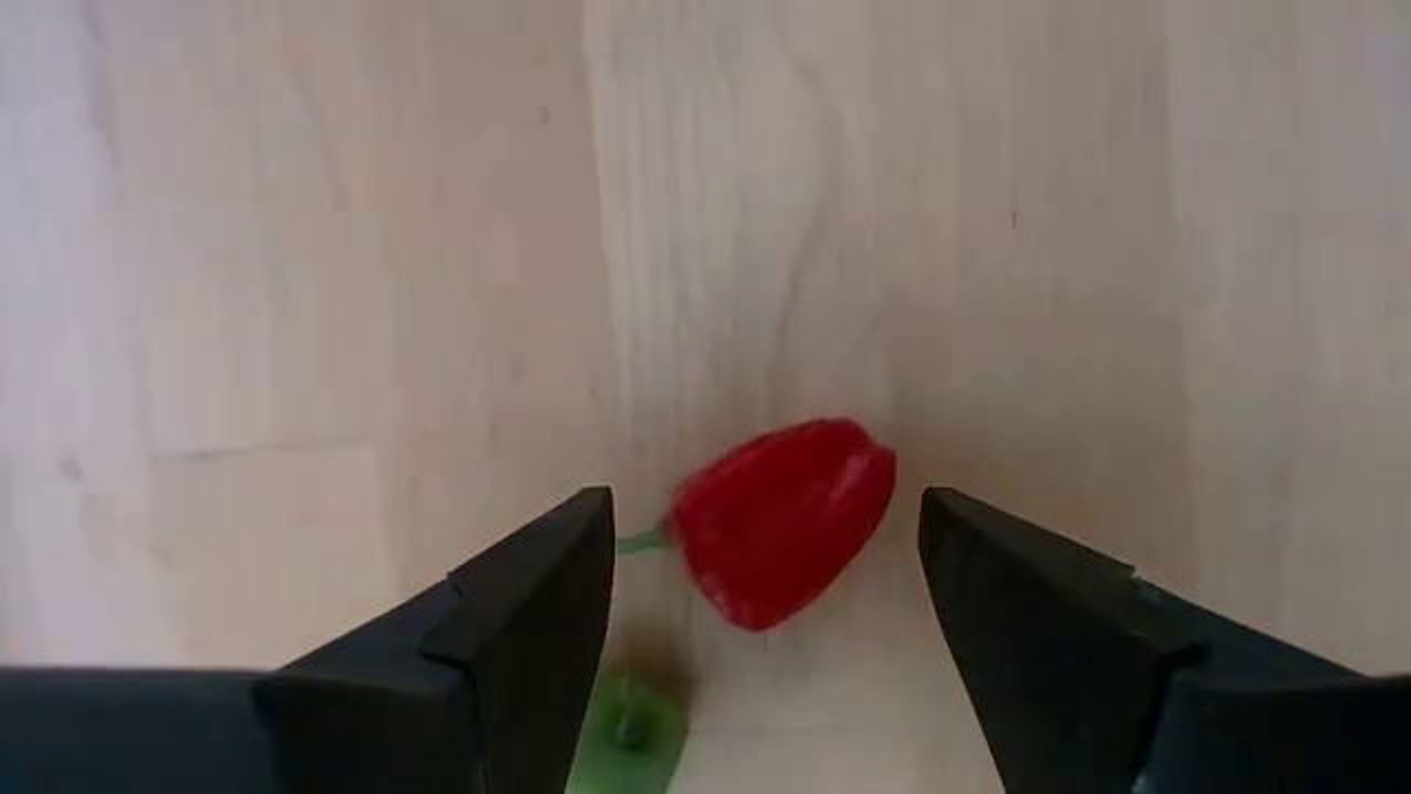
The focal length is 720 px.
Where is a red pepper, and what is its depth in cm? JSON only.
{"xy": [777, 510], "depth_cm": 10.5}
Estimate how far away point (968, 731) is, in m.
0.117
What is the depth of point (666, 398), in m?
0.121
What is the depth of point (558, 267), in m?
0.122
